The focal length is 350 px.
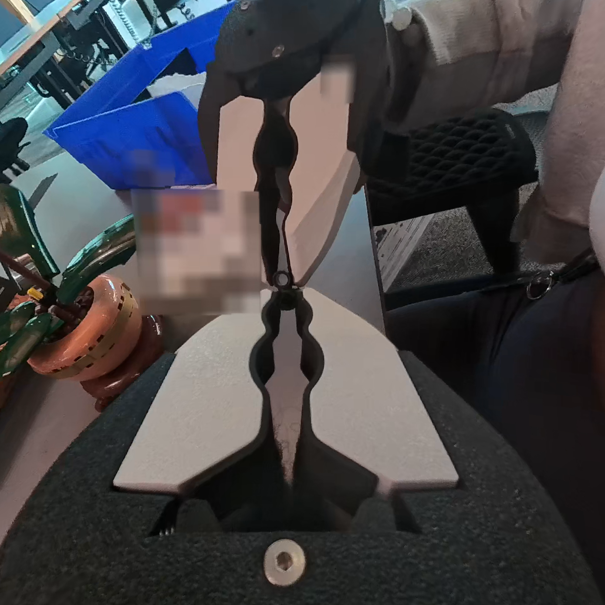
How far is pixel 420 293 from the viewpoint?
0.489 metres

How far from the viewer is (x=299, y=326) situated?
0.394ft

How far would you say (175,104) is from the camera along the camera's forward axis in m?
0.317

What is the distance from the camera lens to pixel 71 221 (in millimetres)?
515

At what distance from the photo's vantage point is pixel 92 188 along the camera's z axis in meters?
0.558

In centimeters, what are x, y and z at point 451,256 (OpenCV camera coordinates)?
(44.2, -13.1, 108.2)

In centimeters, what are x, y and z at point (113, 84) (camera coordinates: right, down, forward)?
(-27.6, -31.3, 51.0)

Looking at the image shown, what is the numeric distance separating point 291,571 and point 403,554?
16mm

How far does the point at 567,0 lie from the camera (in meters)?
0.230

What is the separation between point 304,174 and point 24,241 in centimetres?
20.7

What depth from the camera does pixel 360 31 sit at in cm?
15.0

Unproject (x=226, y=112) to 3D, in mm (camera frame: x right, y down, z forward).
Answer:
(-37, -89, 170)

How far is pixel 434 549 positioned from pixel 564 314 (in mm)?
234

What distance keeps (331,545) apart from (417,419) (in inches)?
1.36

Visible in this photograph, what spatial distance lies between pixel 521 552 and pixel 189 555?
0.164 ft

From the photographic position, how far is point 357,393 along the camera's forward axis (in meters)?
0.082

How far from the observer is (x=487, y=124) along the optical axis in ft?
1.204
